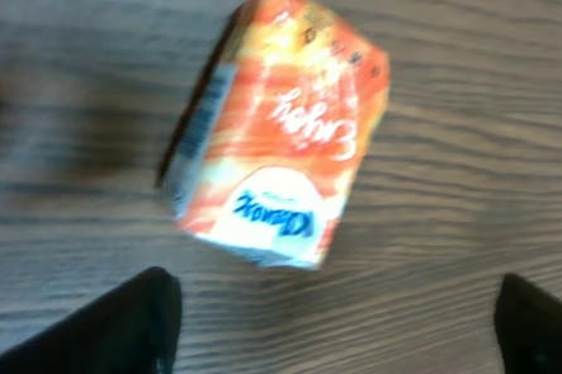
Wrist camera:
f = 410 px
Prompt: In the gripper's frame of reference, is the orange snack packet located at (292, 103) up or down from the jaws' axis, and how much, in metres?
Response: Up by 0.030 metres.

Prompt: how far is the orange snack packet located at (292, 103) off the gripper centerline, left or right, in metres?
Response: Left by 0.012 metres.

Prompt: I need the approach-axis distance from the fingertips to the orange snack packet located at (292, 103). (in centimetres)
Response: Approximately 4.5 centimetres.

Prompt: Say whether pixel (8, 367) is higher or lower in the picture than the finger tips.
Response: Lower.

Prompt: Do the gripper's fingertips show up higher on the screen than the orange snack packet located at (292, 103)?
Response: No.

